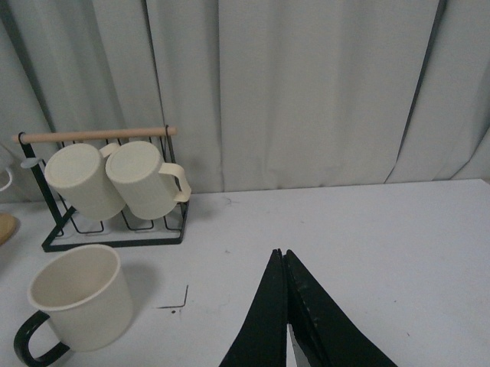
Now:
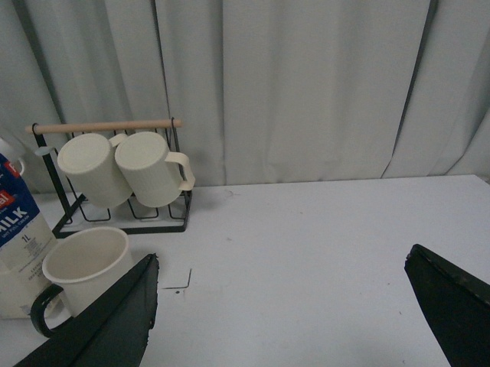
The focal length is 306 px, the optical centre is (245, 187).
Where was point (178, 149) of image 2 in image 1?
[173, 157]
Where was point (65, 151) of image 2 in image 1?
[52, 163]
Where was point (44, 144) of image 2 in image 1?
[32, 154]
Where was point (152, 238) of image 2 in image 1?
[147, 251]
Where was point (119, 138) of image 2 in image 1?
[110, 147]
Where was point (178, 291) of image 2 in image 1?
[173, 311]
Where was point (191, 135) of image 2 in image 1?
[187, 142]
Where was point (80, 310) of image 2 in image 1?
[69, 338]
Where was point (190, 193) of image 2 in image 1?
[186, 202]
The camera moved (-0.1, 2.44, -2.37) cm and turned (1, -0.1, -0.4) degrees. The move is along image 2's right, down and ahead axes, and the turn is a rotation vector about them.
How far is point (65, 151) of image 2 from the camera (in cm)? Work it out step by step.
In image 1: (52, 163)
Lens distortion: small
With the camera's turn undone = (52, 163) rotated by (-1, 0.1, 0.4) degrees = (53, 167)
Disparity in y = 167 - 151 = 16 px
Pixels from centre = 167 - 187 = -20 px
Depth = (focal length * move down - pixels from centre * move ahead) / disparity = (306 * 2.44 - (-20) * (-2.37)) / 16 = (746.64 - 47.4) / 16 = 699.24 / 16 = 43.7 cm
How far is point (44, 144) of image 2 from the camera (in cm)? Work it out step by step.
In image 1: (32, 154)
Lens distortion: small
With the camera's turn undone = (32, 154) rotated by (-1, 0.1, 0.4) degrees = (33, 158)
Disparity in y = 158 - 144 = 14 px
Pixels from centre = 158 - 187 = -29 px
Depth = (focal length * move down - pixels from centre * move ahead) / disparity = (306 * 2.44 - (-29) * (-2.37)) / 14 = (746.64 - 68.73) / 14 = 677.91 / 14 = 48.4 cm
